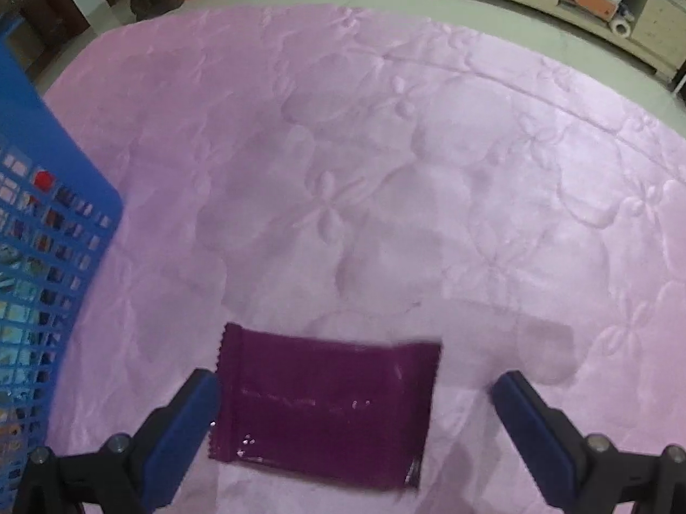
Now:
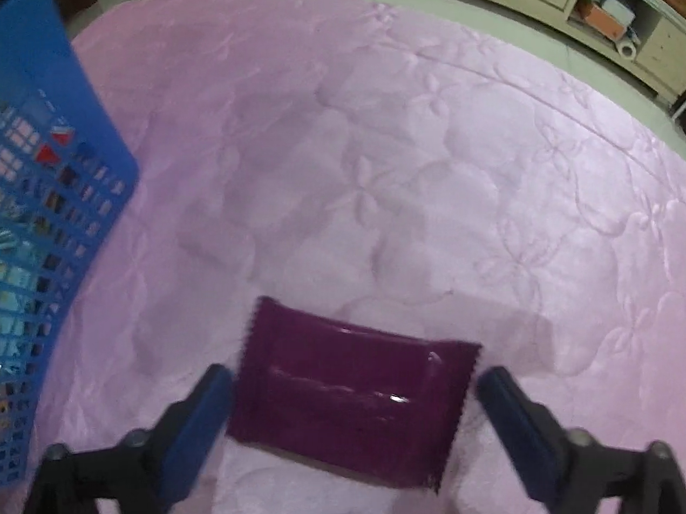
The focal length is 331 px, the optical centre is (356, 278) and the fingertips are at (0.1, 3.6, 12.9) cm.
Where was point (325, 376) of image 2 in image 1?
[293, 392]
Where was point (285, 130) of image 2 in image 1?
[253, 151]
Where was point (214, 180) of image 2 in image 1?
[188, 208]
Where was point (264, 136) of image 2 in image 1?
[233, 160]
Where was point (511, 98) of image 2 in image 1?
[484, 90]
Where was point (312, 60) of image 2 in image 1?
[280, 76]
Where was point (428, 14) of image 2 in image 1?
[397, 13]
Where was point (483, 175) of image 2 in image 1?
[453, 175]
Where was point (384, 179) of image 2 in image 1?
[348, 192]
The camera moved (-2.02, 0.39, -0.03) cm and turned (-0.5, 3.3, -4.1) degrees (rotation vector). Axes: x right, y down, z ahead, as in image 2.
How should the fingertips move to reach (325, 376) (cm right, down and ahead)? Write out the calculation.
Match in image 1: (293, 392)
Lens distortion: small
With the camera's turn undone = (293, 392) rotated by (0.5, -3.3, 4.1) degrees = (265, 385)
Parallax in x = 265 - 325 = -60 px
Pixels from centre = 265 - 356 = -91 px
Depth = (focal length * move right - pixels from centre * move ahead) / parallax = (331 * (-2.02) - (-91) * (-0.03)) / (-60) = (-668.62 - 2.73) / (-60) = -671.35 / (-60) = 11.2 cm
Right of the camera = (x - centre x) * depth / focal length = (325 - 356) * 11.2 / 331 = -1.0 cm
Down from the camera = (y - centre y) * depth / focal length = (376 - 278) * 11.2 / 331 = 3.3 cm
Offset = (right, down, depth) - fingertips = (-1.0, 3.3, 11.2) - (0.1, 3.6, 12.9) = (-1.1, -0.3, -1.7) cm
Between the fingers? yes
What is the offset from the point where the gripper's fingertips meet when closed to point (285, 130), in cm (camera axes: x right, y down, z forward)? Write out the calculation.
Match in image 1: (253, 151)
Lens distortion: noticeable, but triangulation still works here
With the camera's turn undone = (253, 151) rotated by (0.5, -3.3, 4.1) degrees = (241, 137)
Parallax in x = 241 - 285 = -44 px
Pixels from centre = 241 - 356 = -115 px
Depth = (focal length * move right - pixels from centre * move ahead) / parallax = (331 * (-2.02) - (-115) * (-0.03)) / (-44) = (-668.62 - 3.45) / (-44) = -672.07 / (-44) = 15.3 cm
Right of the camera: about -3.6 cm
Down from the camera: about -7.5 cm
Offset = (right, down, depth) - fingertips = (-3.6, -7.5, 15.3) - (0.1, 3.6, 12.9) = (-3.7, -11.1, 2.4) cm
Between the fingers? no
